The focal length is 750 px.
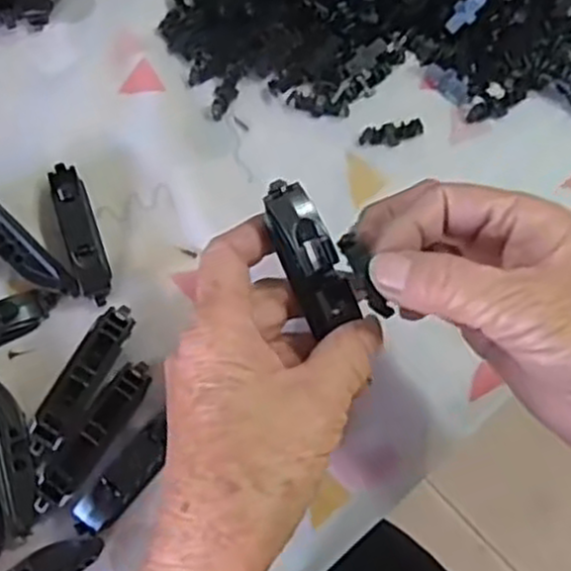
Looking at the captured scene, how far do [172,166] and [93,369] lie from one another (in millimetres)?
126

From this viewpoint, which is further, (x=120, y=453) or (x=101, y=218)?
(x=101, y=218)

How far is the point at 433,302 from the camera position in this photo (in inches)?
10.91

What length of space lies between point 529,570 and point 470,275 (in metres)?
0.78

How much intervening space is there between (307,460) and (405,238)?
9.3 cm

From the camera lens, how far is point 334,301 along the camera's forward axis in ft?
1.01

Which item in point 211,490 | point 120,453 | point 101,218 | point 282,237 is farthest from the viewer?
point 101,218

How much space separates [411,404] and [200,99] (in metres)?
0.21

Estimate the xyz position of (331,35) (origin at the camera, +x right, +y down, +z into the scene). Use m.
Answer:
(0.026, -0.146, 0.441)

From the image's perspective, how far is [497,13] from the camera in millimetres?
434

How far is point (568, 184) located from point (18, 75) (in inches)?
12.69

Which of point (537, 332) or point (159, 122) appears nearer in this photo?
point (537, 332)

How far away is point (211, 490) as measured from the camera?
0.823ft

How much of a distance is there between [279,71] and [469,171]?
12.3 centimetres

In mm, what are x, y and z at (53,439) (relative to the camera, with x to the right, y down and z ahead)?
(-114, 76, 361)

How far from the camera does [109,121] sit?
1.400ft

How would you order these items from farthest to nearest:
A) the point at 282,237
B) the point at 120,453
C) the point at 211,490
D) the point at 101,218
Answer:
the point at 101,218
the point at 120,453
the point at 282,237
the point at 211,490

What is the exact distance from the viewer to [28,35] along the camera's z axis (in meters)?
0.44

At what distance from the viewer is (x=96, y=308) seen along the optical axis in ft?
1.30

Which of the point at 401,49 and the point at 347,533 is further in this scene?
the point at 401,49

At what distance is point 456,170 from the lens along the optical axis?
438 mm

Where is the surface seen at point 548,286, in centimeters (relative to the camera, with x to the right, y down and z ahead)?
(8.9, 0.0, 27.0)

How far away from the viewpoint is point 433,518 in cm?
95.2
